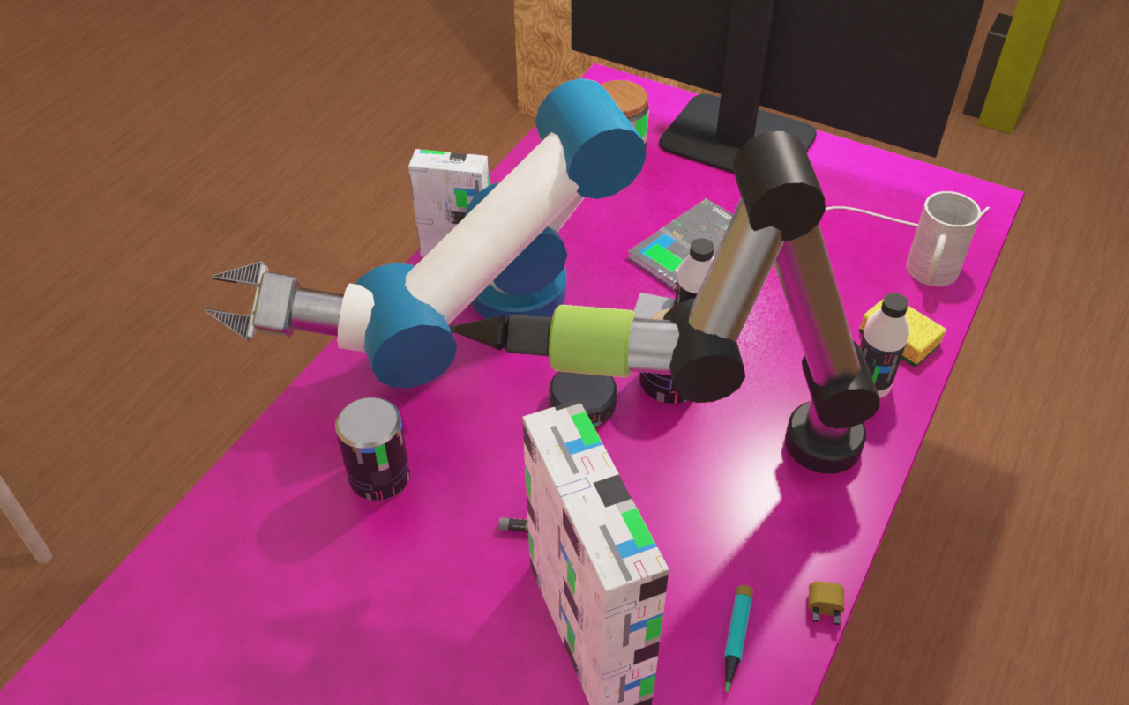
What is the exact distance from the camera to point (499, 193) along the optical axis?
52.40 inches

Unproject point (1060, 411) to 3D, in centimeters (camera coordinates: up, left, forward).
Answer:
(-12.3, -103.9, 227.9)

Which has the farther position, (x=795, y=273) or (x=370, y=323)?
(x=370, y=323)

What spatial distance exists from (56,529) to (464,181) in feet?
3.93

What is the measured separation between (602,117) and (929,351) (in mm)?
529

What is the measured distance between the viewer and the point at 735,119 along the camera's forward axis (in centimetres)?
169.9

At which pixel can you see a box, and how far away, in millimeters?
(444, 191), 1479 millimeters

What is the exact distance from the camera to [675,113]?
1812 millimetres

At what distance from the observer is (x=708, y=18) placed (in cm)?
163.4

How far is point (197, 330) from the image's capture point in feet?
8.03

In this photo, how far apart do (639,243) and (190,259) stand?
4.726 ft

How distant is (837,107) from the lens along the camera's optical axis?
5.337 ft

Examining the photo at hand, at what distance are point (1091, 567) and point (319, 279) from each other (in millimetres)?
1740

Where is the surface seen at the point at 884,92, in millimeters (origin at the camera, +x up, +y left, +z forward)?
(375, -462, 1572)

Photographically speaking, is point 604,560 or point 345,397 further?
point 345,397

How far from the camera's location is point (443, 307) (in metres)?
1.31

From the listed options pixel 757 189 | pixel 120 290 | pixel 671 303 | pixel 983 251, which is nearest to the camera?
pixel 757 189

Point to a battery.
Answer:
(513, 524)

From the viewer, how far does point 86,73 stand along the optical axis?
3.14 meters
